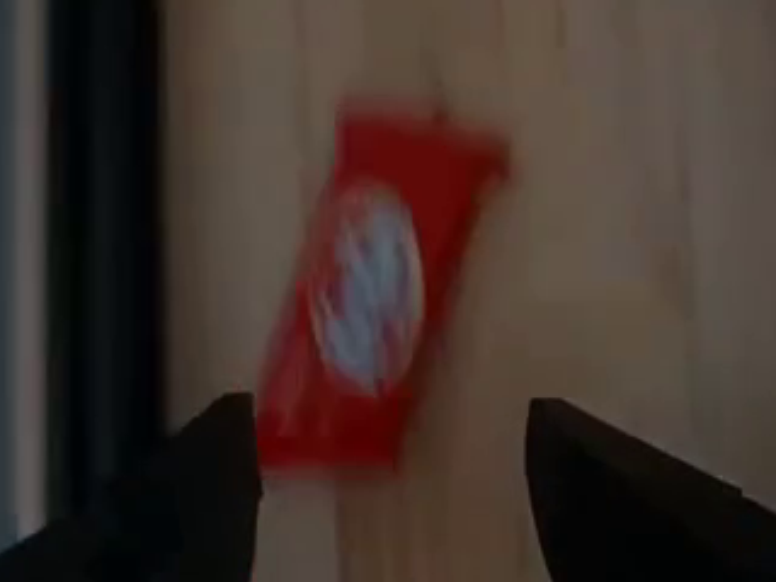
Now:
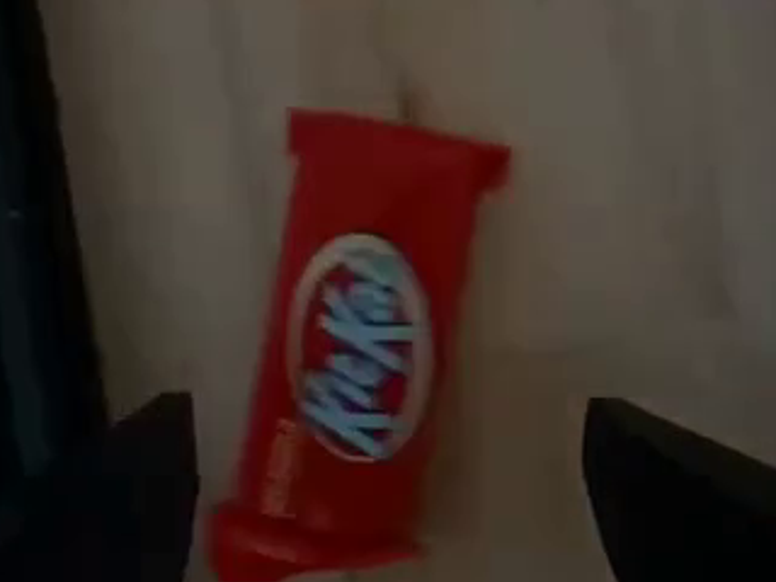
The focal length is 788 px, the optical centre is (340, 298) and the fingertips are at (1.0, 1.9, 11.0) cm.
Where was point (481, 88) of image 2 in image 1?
[496, 92]
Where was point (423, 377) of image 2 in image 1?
[415, 333]
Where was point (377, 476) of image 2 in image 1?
[370, 409]
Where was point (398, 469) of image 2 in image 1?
[388, 406]
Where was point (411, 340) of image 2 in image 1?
[410, 300]
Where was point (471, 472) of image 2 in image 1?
[451, 424]
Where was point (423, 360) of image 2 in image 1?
[417, 319]
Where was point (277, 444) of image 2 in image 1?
[294, 375]
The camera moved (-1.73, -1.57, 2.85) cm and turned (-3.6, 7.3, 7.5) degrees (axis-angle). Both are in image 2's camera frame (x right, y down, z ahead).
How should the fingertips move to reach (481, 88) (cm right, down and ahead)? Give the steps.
Match in image 1: (496, 92)
Lens distortion: small
Corrected for the turn = (496, 92) rotated by (3.6, -7.3, -7.5) degrees = (365, 29)
Parallax in x = 365 - 481 = -116 px
Pixels from centre = 365 - 340 = 25 px
Depth = (focal length × move right - pixels from centre × move ahead) / parallax = (788 × (-1.73) - 25 × 2.85) / (-116) = (-1363.24 - 71.25) / (-116) = -1434.49 / (-116) = 12.4 cm
Right of the camera = (x - centre x) × depth / focal length = (481 - 340) × 12.4 / 788 = 2.2 cm
Down from the camera = (y - centre y) × depth / focal length = (88 - 298) × 12.4 / 788 = -3.3 cm
From the fingertips = (right, down, depth) - fingertips = (2.2, -3.3, 12.4) - (1.0, 1.9, 11.0) = (1.2, -5.2, 1.4) cm
Is that point where the fingertips would close? no
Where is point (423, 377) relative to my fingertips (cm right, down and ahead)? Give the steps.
Match in image 1: (415, 333)
Lens distortion: small
Corrected for the turn = (415, 333) rotated by (3.6, -7.3, -7.5) degrees = (315, 280)
Parallax in x = 315 - 423 = -108 px
Pixels from centre = 315 - 340 = -25 px
Depth = (focal length × move right - pixels from centre × move ahead) / parallax = (788 × (-1.73) - (-25) × 2.85) / (-108) = (-1363.24 - (-71.25)) / (-108) = -1291.99 / (-108) = 12.0 cm
Right of the camera = (x - centre x) × depth / focal length = (423 - 340) × 12.0 / 788 = 1.3 cm
Down from the camera = (y - centre y) × depth / focal length = (377 - 298) × 12.0 / 788 = 1.2 cm
From the fingertips = (right, down, depth) - fingertips = (1.3, 1.2, 12.0) - (1.0, 1.9, 11.0) = (0.3, -0.7, 1.0) cm
Is that point where the fingertips would close? maybe
